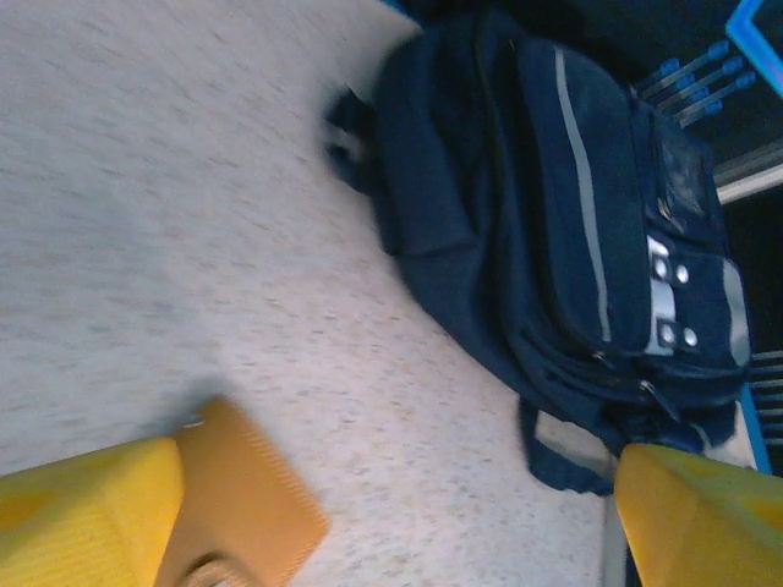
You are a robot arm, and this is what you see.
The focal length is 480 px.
Camera depth of the orange case @ (x=246, y=502) relative to the backpack @ (x=563, y=208): closer.
direction to move the backpack @ (x=563, y=208) to reach the orange case @ (x=246, y=502), left or right: left
Vertical direction in the photo, the orange case @ (x=246, y=502) to the backpack @ (x=563, y=208): up.
